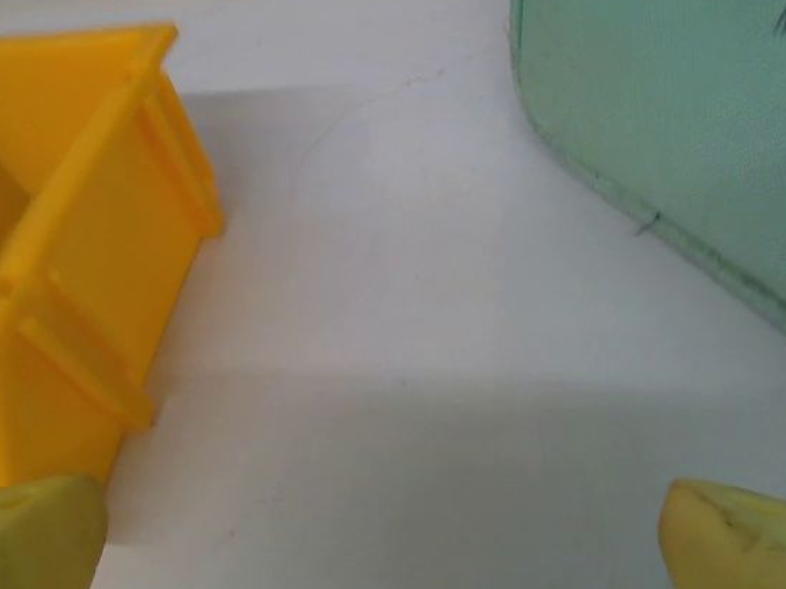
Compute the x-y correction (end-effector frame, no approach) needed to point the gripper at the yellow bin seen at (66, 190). 8.5 centimeters left / 3.1 centimeters up
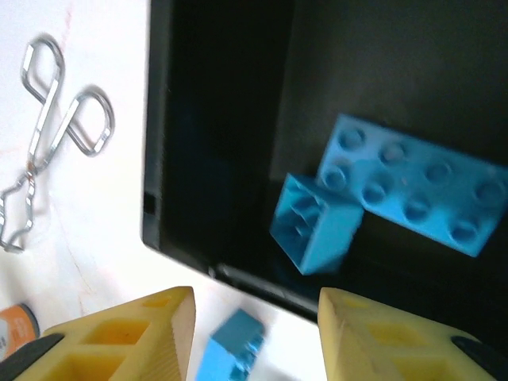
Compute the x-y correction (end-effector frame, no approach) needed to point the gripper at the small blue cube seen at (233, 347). 1.2 centimeters left / 8.2 centimeters down
